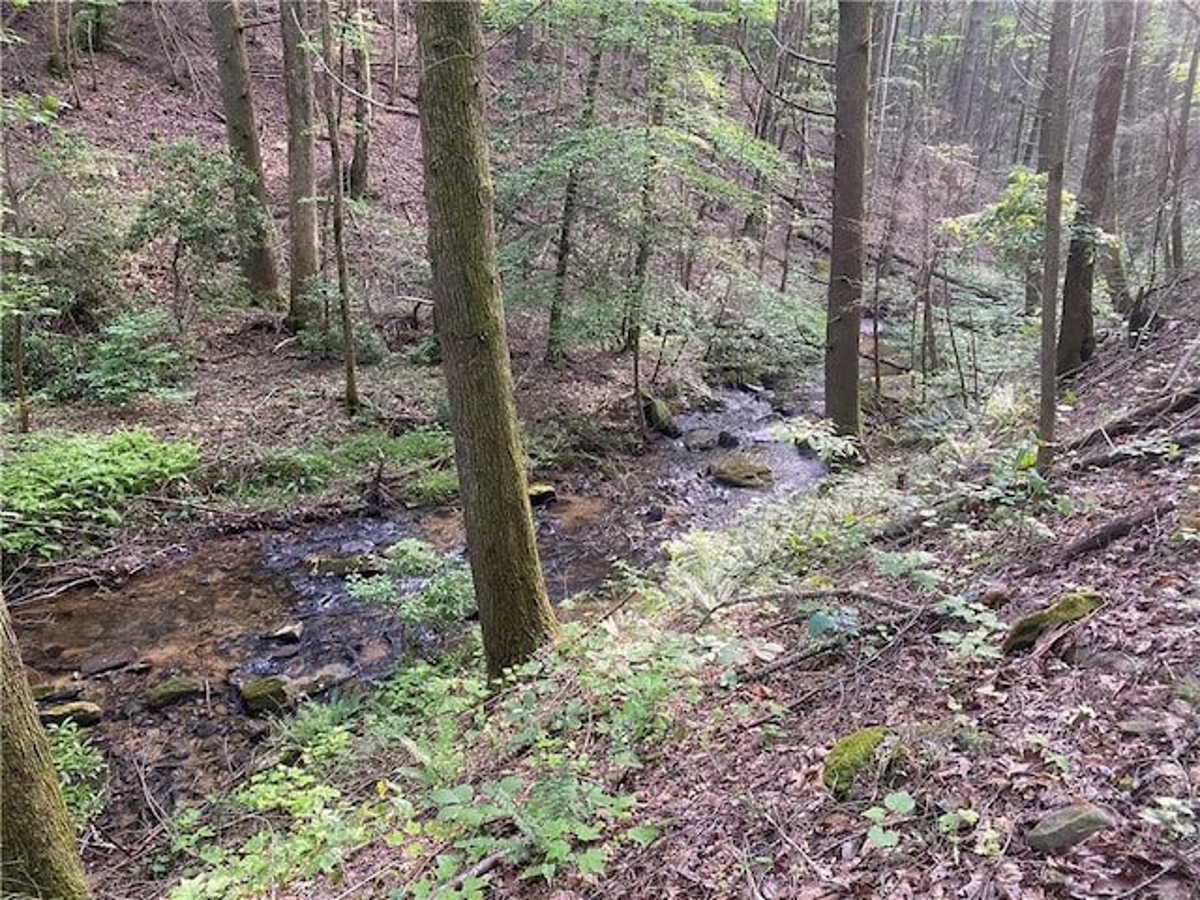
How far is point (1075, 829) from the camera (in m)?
2.225
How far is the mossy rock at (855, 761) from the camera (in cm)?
287.2
